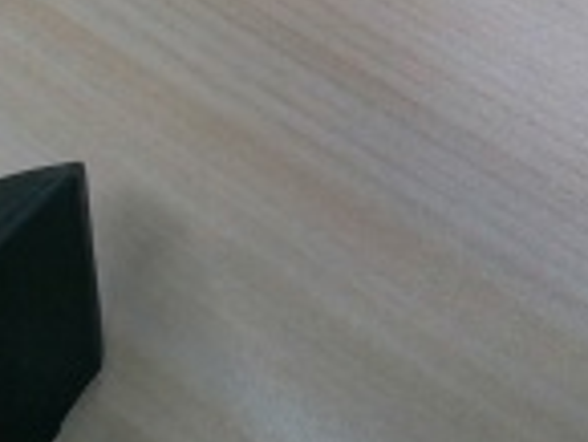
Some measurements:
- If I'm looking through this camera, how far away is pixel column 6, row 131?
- ~128 mm
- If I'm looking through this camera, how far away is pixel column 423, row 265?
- ~111 mm
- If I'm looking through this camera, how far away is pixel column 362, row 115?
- ~119 mm
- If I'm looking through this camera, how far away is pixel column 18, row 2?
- ~135 mm
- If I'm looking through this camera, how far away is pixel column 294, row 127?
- ~121 mm
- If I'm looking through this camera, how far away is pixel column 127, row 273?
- ~118 mm
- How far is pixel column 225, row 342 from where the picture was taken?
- ~113 mm
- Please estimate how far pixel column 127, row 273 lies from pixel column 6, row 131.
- ~28 mm
